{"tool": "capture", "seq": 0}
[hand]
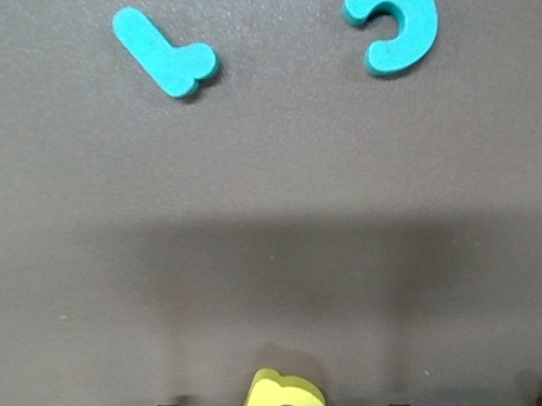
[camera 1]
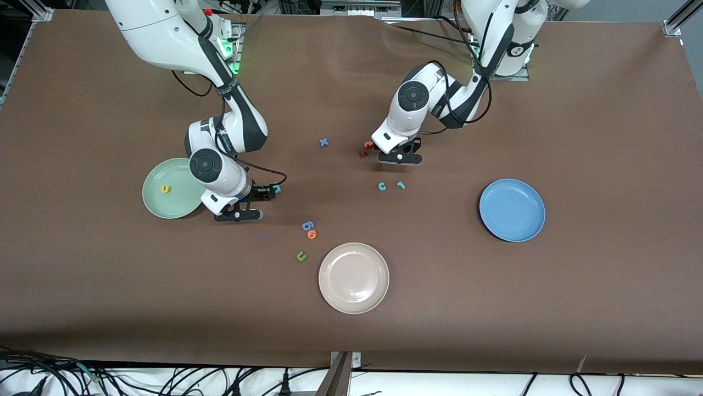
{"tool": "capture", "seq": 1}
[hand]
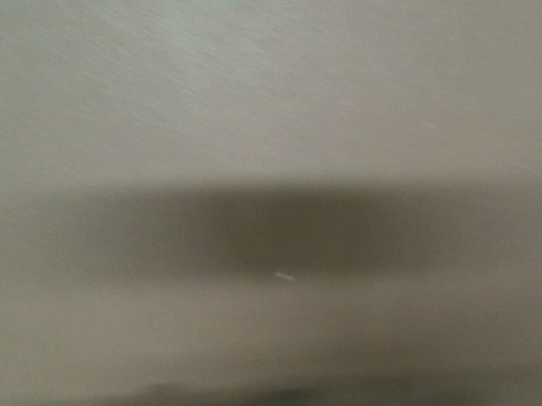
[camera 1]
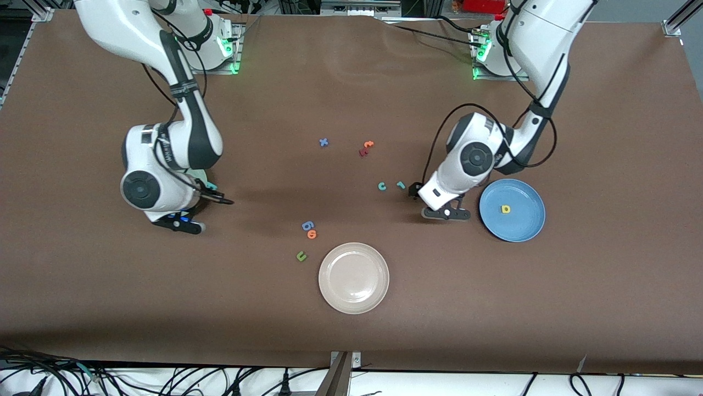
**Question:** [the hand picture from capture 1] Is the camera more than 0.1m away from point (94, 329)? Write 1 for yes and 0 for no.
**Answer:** 1

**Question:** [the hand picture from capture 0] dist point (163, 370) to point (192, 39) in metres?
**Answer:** 0.095

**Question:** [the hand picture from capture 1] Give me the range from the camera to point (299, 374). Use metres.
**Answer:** 0.177

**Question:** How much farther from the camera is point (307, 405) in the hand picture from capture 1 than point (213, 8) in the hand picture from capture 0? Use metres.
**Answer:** 0.035

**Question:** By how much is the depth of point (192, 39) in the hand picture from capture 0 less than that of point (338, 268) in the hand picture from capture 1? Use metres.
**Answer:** 0.027

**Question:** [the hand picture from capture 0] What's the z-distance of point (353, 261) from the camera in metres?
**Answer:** 0.153

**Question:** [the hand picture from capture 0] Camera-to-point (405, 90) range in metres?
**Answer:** 0.144

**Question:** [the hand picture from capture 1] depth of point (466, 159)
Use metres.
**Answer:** 0.168

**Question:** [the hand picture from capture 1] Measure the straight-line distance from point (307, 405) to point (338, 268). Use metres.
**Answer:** 0.049

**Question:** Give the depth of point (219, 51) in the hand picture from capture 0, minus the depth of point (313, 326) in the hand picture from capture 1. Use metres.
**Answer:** -0.029

